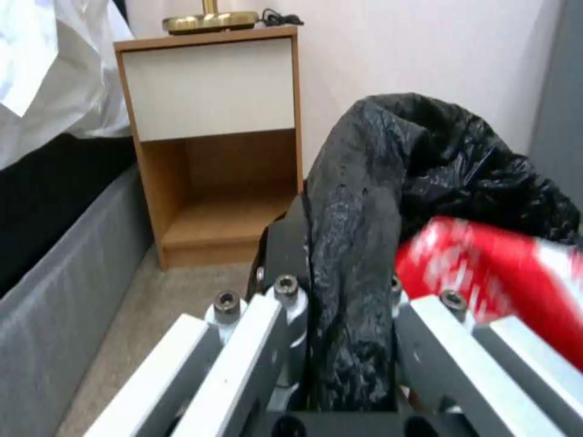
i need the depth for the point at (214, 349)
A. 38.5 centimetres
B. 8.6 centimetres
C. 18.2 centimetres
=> B
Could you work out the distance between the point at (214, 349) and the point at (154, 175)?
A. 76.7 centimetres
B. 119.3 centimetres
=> A
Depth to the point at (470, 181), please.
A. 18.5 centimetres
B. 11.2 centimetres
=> A
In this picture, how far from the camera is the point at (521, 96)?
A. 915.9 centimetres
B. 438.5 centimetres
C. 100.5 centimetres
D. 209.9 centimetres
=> C
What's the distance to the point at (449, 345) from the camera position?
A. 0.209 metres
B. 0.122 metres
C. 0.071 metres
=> C
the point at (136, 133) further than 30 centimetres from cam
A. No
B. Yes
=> B
